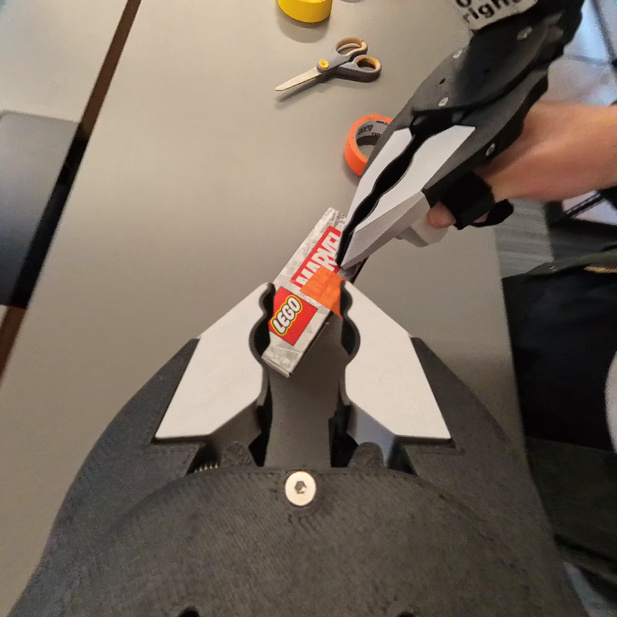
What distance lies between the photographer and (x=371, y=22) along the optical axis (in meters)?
0.48

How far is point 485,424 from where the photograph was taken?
65 mm

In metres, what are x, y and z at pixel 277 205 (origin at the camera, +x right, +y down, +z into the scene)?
(-0.042, -0.141, 0.355)

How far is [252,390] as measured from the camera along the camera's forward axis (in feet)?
0.24

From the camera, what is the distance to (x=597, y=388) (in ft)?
0.86

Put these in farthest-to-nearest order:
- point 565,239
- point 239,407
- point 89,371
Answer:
point 565,239 > point 89,371 > point 239,407

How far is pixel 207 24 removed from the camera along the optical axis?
423 millimetres

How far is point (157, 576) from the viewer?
0.04 m

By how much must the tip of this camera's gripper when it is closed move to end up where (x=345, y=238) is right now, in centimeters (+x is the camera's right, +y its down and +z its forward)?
(2.6, -3.3, 2.4)

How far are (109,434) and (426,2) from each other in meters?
0.83

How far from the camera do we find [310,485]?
0.169 feet

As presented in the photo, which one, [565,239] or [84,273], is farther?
[565,239]

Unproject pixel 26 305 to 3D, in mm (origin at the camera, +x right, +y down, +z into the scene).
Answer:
(-319, -3, 294)

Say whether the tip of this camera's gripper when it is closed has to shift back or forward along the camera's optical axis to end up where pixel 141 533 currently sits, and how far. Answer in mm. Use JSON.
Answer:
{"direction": "back", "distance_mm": 108}

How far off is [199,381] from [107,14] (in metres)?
0.64

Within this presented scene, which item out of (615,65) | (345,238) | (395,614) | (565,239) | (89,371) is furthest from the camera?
(615,65)

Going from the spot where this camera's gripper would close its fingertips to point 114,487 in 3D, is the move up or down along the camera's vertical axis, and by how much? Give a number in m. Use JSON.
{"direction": "down", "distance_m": 0.052}

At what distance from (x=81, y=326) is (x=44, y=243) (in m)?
0.12

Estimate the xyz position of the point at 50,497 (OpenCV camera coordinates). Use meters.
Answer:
(-0.245, 0.179, 0.245)

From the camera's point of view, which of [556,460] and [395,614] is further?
[556,460]

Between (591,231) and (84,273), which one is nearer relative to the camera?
(84,273)

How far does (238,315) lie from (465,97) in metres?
0.17

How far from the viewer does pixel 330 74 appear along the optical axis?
42.8cm

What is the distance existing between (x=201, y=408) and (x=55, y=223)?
1.298 ft

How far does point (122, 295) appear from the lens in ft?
0.98

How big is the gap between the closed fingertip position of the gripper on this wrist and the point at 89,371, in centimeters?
27.5

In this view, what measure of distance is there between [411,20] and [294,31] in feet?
0.77
